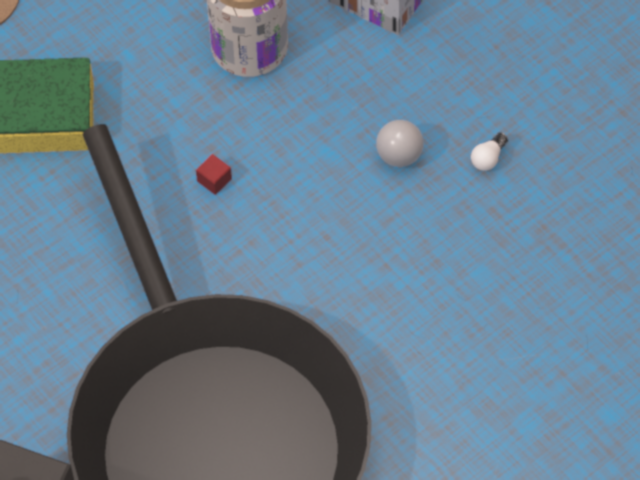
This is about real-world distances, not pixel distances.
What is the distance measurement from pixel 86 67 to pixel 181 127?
9.6cm

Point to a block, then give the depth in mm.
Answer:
(213, 174), 2162 mm

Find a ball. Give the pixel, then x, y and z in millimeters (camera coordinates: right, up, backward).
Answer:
(399,143), at (67, 81, -2157)

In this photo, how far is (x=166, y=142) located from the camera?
2203mm

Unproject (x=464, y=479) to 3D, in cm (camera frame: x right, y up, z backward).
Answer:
(11.5, -19.1, -204.5)

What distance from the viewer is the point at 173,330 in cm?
208.6

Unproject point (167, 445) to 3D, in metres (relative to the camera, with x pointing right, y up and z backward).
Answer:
(-0.122, -0.165, -2.059)

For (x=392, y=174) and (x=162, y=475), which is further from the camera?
(x=392, y=174)

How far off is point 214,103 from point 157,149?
0.218 feet

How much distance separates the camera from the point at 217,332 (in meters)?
2.094

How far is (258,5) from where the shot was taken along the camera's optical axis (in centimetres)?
214.2

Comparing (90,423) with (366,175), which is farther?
(366,175)

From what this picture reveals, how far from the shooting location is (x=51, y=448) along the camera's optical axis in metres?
2.063

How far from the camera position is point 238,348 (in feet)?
6.892

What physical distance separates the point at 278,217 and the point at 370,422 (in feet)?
0.754

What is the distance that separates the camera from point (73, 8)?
89.48 inches

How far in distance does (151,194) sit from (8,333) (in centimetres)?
17.4

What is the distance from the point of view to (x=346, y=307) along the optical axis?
6.964ft
